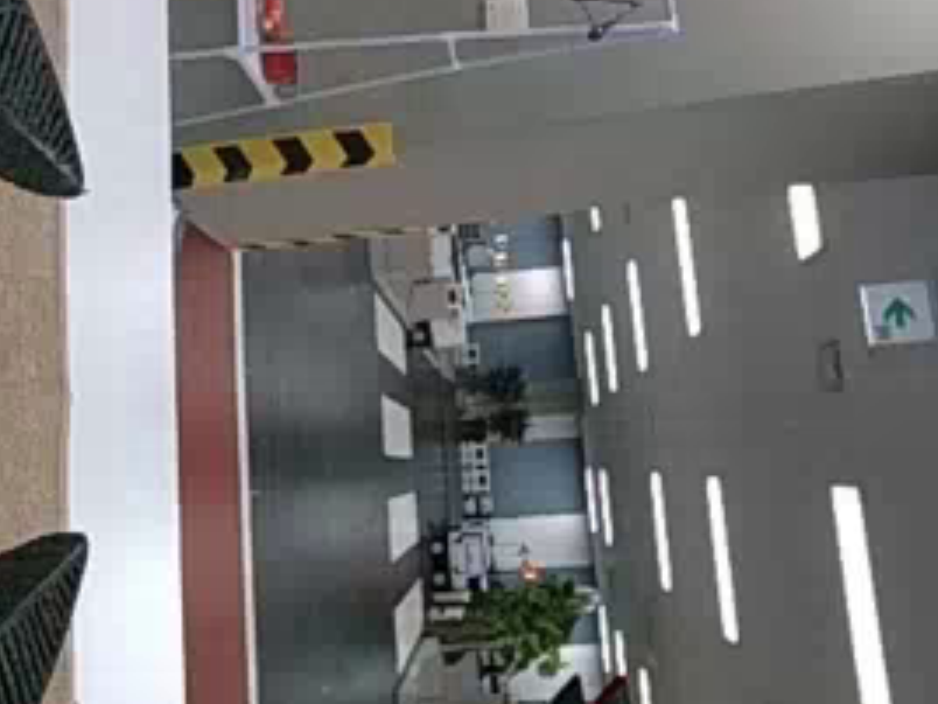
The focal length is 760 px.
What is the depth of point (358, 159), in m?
2.279
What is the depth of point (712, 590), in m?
6.747
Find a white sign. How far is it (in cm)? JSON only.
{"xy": [897, 302], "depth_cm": 279.1}
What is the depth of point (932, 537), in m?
3.009
